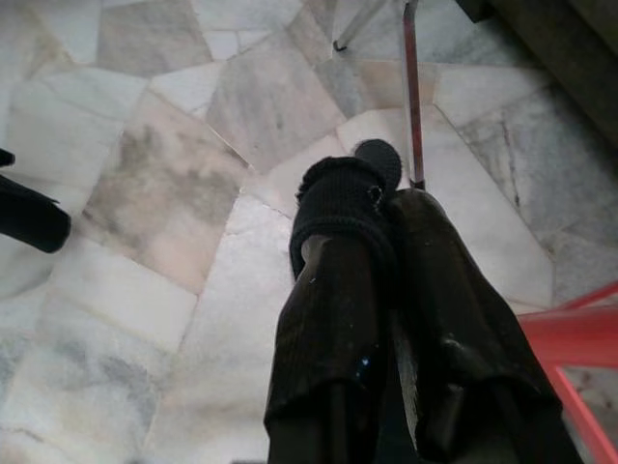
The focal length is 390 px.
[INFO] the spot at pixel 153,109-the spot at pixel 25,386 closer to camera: The spot at pixel 25,386
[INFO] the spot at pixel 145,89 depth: 0.935 metres
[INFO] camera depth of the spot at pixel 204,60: 0.958 metres
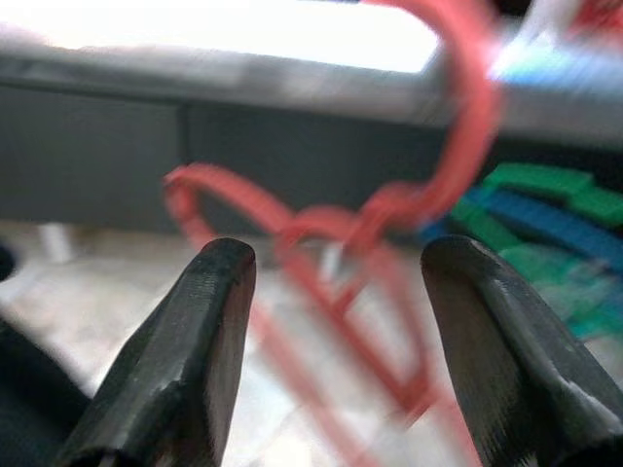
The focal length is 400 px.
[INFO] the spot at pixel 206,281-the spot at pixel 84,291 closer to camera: The spot at pixel 206,281
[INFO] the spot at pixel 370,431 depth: 0.812 metres
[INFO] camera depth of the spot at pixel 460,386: 0.079 metres
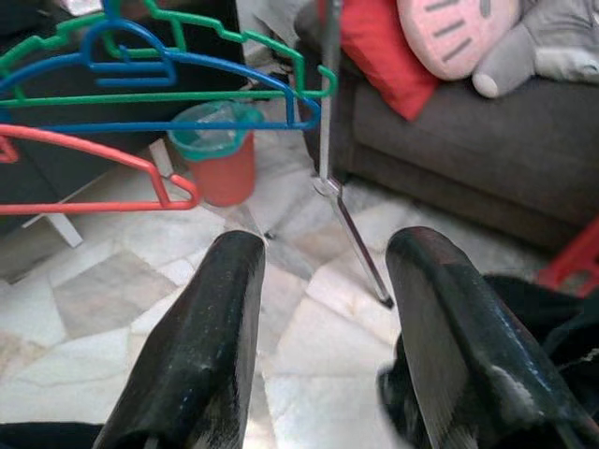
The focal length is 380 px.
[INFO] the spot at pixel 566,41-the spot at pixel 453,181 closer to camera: The spot at pixel 566,41
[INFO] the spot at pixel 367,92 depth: 0.992 metres
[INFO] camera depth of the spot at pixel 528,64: 0.847 metres
